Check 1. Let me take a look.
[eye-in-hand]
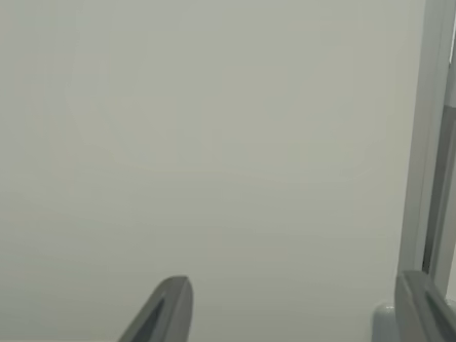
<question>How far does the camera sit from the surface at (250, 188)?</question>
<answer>It's roughly 59.2 cm from the lens.</answer>
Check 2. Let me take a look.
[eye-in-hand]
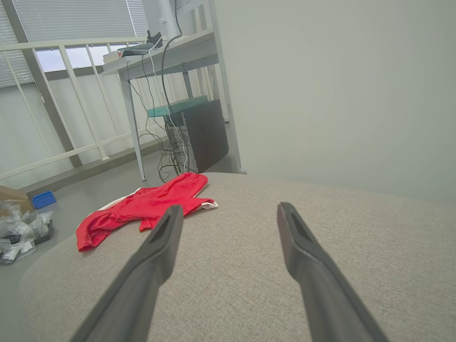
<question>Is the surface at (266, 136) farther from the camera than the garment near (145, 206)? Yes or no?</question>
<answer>yes</answer>
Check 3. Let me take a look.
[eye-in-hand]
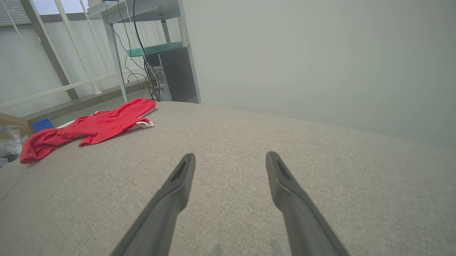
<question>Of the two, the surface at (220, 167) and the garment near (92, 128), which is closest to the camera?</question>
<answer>The surface at (220, 167) is nearer.</answer>
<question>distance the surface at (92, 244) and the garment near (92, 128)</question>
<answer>About 28.3 cm apart.</answer>
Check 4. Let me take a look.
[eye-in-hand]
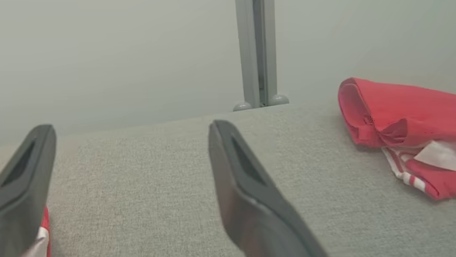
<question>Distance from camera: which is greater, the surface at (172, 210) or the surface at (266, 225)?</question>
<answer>The surface at (172, 210), by depth.</answer>
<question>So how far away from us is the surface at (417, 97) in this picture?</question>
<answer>Maybe 41.6 cm.</answer>
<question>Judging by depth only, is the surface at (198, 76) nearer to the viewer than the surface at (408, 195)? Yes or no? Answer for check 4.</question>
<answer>no</answer>
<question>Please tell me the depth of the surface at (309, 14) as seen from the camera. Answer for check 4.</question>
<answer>Estimated at 75.4 cm.</answer>
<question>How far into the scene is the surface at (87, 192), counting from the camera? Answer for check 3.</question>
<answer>Roughly 22.3 cm from the viewpoint.</answer>
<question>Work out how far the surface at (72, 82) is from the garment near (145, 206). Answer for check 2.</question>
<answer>I get 214.6 cm.</answer>
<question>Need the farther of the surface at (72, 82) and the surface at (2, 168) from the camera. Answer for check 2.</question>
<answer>The surface at (72, 82) sits farther back.</answer>
